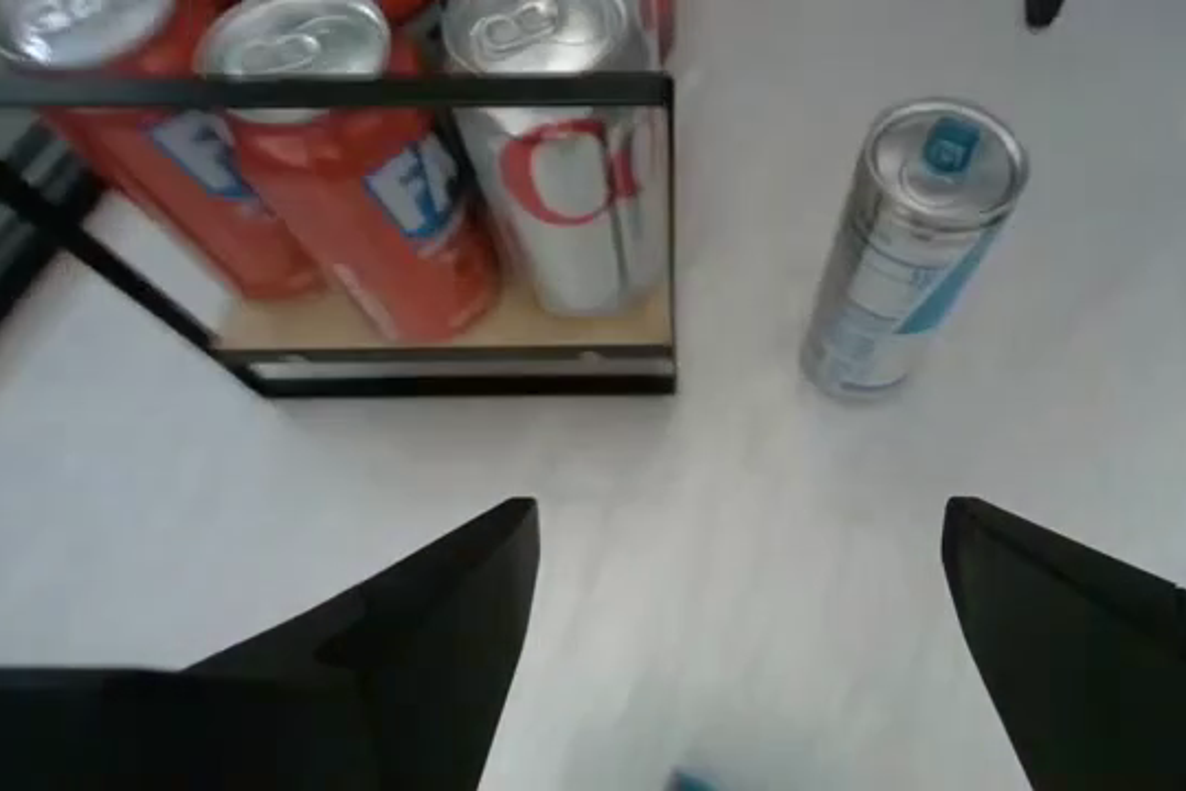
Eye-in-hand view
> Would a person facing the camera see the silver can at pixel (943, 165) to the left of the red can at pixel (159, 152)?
yes
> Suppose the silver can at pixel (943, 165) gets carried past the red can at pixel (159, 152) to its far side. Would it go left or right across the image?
left
